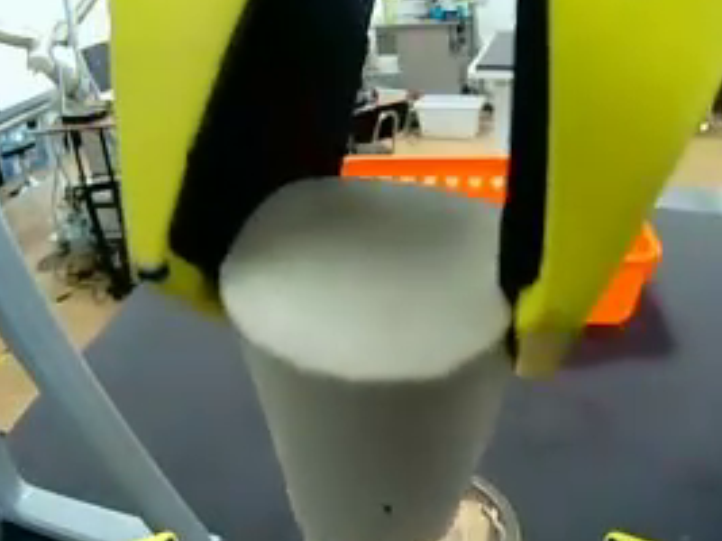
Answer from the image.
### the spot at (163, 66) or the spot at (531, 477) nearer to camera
the spot at (163, 66)

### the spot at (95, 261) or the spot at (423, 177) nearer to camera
the spot at (423, 177)

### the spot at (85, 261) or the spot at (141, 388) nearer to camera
the spot at (141, 388)

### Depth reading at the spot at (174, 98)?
7.2 cm

